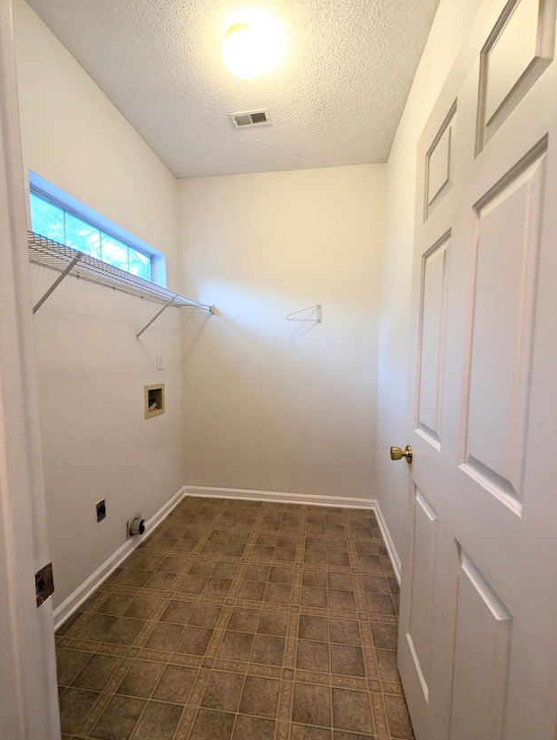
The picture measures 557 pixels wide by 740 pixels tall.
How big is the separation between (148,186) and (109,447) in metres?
1.85

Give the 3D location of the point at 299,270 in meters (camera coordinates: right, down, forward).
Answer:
(0.17, -0.85, 2.40)

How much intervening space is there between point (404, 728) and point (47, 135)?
281cm

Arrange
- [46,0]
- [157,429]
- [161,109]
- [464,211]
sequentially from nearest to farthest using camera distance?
[464,211]
[46,0]
[161,109]
[157,429]

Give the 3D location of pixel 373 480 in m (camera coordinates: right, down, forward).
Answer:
(0.82, 0.96, 2.48)

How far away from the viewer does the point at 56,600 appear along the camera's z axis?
1.38 meters

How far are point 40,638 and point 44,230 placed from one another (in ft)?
5.30

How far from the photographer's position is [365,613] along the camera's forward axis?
1474 millimetres

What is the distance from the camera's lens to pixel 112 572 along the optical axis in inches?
68.3

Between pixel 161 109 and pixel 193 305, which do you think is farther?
pixel 193 305

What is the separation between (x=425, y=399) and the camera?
0.99 m

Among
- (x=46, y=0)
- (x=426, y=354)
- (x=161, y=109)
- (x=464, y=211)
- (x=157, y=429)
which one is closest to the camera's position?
(x=464, y=211)

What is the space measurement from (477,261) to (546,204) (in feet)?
0.70

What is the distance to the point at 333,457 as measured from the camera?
8.20 feet

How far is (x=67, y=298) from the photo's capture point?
140 centimetres

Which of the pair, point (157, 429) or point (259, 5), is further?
point (157, 429)

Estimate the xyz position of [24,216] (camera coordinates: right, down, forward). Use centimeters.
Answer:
(-44, -27, 48)

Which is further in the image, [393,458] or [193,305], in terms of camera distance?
[193,305]

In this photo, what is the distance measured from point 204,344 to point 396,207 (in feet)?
5.97

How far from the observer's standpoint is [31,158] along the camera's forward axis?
120 cm

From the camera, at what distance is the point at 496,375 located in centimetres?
58

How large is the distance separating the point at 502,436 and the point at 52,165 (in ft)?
6.55

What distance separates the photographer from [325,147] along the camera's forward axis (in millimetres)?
2058
